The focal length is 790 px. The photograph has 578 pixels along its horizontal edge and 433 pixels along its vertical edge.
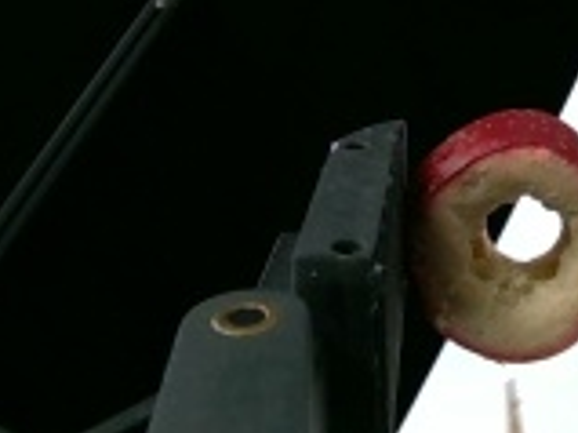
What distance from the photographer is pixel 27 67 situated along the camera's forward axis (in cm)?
121.4

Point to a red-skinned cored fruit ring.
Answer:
(521,234)

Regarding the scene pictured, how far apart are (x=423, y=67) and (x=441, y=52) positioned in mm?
44

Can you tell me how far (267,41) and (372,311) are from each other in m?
1.23

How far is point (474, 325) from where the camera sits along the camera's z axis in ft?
0.30

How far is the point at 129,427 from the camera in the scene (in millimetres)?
71

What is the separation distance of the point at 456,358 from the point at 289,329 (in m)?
0.49

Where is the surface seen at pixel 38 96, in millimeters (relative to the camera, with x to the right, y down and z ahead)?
(-350, -176, 1217)

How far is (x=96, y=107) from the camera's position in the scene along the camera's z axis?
121.6cm

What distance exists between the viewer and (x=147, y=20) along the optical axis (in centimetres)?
122.8

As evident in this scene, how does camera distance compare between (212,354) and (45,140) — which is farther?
(45,140)

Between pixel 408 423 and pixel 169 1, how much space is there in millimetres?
865

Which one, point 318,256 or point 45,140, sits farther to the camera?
point 45,140

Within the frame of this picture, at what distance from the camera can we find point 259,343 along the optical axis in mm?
68

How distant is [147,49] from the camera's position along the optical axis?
122.8 centimetres

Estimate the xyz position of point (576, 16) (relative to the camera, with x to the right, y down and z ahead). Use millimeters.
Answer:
(527, -367, 1367)

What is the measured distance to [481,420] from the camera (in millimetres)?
457
